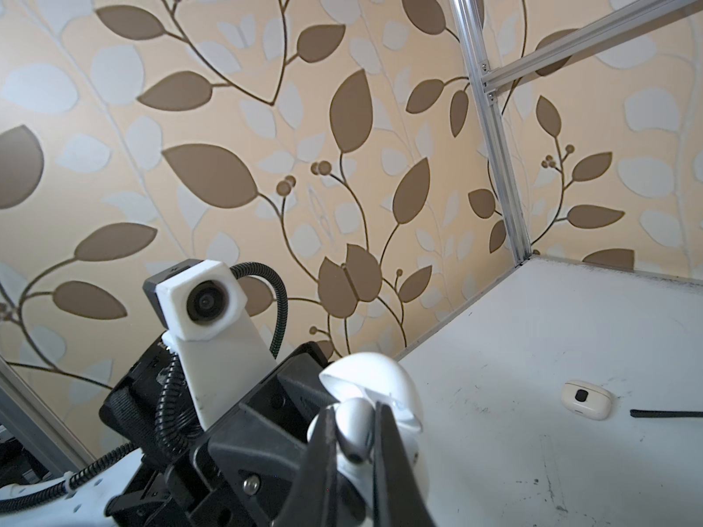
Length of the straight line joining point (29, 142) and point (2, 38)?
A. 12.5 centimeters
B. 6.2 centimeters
A

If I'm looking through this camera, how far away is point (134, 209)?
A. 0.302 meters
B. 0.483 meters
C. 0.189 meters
B

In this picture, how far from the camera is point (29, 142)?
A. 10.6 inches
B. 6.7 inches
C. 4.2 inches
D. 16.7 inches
D

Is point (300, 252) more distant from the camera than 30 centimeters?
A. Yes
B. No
A

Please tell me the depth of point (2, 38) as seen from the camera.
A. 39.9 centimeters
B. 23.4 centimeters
A

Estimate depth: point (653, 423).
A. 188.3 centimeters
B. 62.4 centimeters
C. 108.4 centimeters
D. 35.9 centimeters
D

